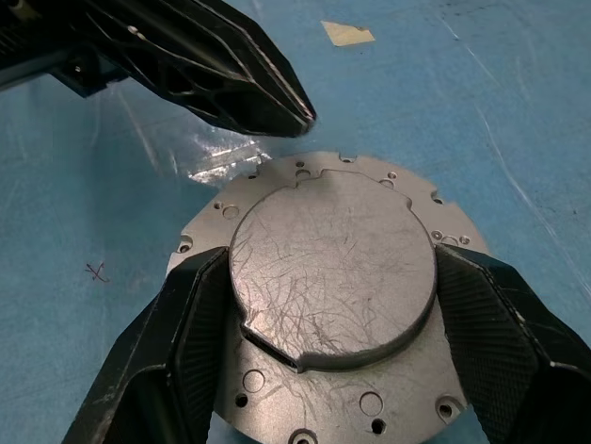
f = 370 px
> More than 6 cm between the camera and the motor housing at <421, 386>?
Yes
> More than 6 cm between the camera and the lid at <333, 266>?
Yes
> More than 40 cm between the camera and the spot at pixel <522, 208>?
No
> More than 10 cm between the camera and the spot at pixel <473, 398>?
No
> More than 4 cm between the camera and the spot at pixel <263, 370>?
Yes
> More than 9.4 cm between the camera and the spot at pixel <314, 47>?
Yes
